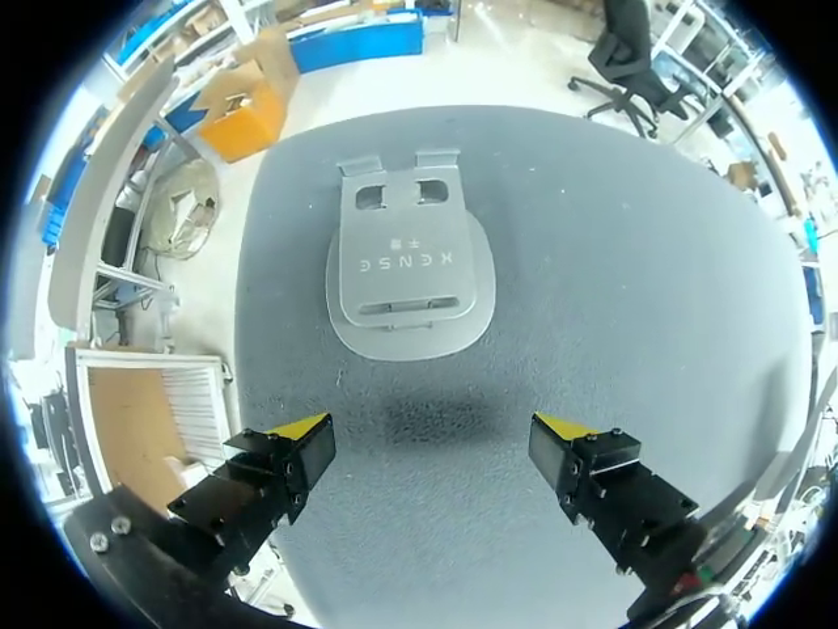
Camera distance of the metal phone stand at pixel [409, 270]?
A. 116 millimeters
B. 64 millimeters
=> A
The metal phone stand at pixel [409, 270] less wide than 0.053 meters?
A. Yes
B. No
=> B
